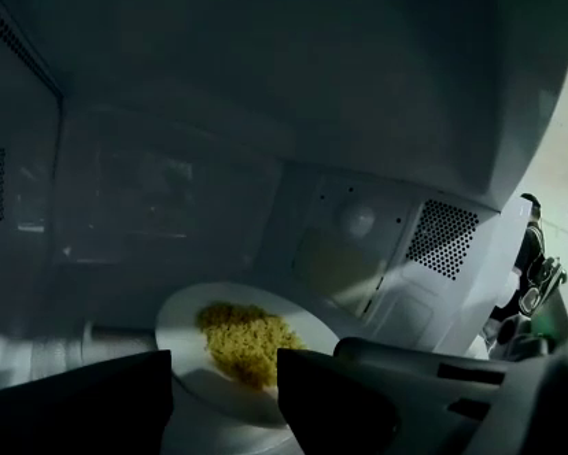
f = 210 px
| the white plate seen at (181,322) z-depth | 127 mm |
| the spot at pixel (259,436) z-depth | 79 mm |
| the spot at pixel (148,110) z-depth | 164 mm |
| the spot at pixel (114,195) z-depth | 177 mm |
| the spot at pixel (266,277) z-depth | 298 mm |
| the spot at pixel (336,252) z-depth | 238 mm |
